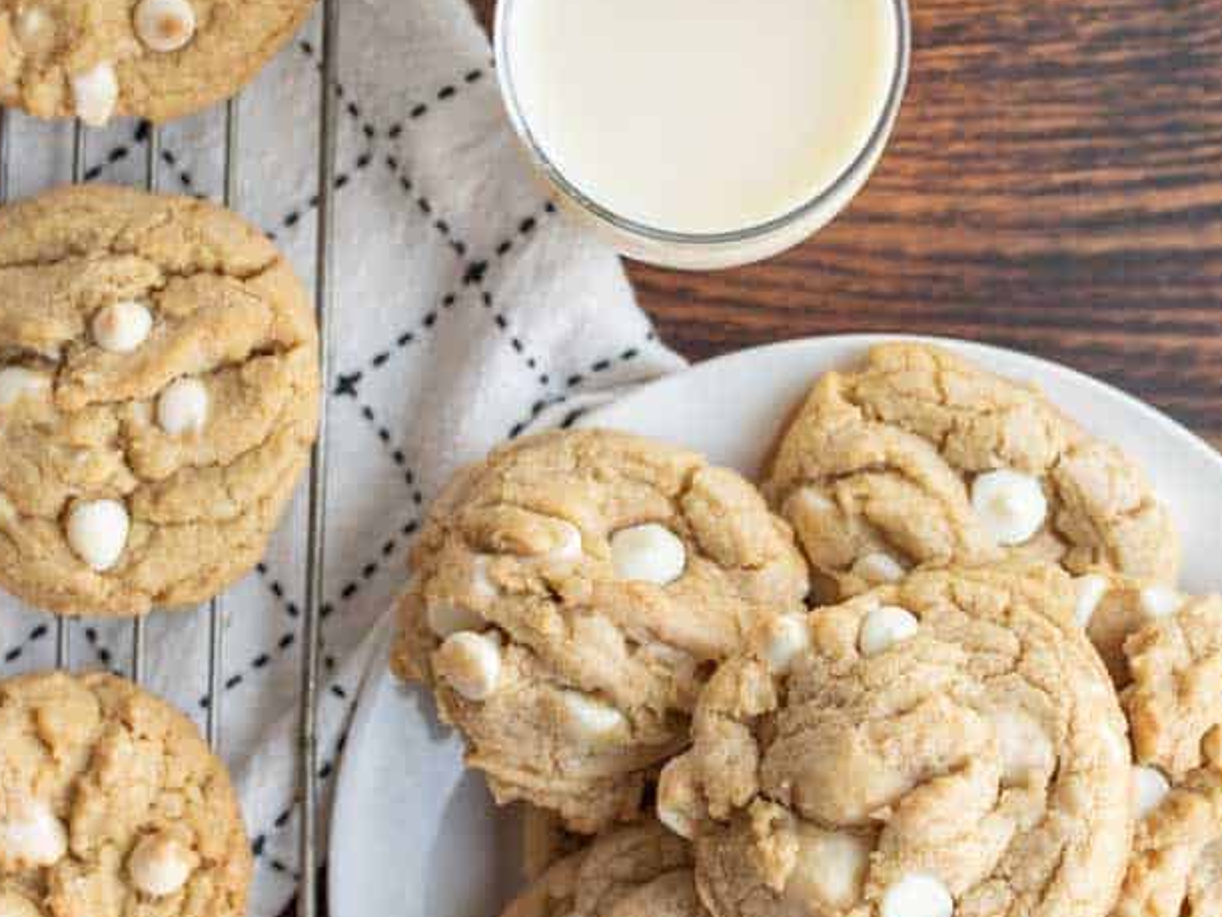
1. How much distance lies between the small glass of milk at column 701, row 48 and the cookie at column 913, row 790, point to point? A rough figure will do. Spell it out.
six inches
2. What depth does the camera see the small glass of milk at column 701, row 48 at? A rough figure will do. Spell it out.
twenty-five inches
